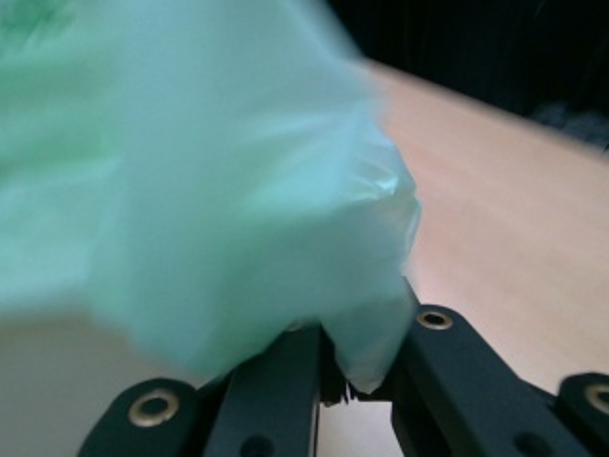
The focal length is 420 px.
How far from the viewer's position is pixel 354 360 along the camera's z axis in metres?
0.073

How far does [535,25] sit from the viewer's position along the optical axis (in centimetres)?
146.5

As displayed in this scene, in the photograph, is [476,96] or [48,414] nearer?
[48,414]

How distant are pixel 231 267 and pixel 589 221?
0.375 metres

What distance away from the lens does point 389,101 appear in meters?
0.515

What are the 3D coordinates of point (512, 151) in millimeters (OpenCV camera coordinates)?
(217, -80, 431)

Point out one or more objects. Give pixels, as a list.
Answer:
- green bag (162, 191)

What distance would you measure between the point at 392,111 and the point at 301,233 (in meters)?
0.463

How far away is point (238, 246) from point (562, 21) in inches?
74.91

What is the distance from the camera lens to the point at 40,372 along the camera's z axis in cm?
23.4

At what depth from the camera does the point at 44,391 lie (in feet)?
0.745

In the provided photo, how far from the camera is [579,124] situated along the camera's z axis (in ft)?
6.193

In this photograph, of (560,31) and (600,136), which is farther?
(600,136)

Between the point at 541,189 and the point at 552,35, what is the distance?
60.51 inches

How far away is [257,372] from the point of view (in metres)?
0.064

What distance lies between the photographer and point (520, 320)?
0.880 feet

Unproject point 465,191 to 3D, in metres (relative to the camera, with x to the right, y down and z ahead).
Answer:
(0.145, -0.034, 0.375)

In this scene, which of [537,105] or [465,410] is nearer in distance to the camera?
[465,410]
